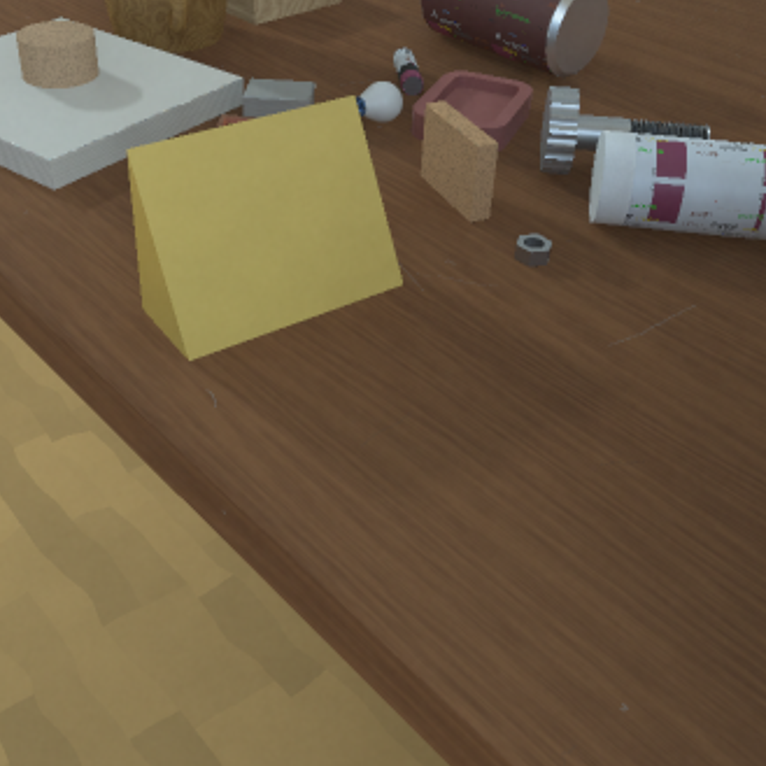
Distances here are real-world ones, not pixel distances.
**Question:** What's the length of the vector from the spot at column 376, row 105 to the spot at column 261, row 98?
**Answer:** Approx. 0.07 m.

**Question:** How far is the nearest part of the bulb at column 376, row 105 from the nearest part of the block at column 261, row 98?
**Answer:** Approx. 0.02 m.

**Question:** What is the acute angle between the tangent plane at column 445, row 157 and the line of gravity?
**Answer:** Approx. 0 degrees.

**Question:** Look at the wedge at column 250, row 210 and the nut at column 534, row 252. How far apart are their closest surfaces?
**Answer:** Approx. 0.06 m.

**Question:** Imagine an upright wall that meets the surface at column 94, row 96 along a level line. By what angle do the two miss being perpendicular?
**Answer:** Approx. 0 degrees.

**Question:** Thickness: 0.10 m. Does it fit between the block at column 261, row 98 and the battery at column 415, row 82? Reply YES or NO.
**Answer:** NO.

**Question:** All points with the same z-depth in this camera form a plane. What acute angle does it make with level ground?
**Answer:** Approx. 51 degrees.

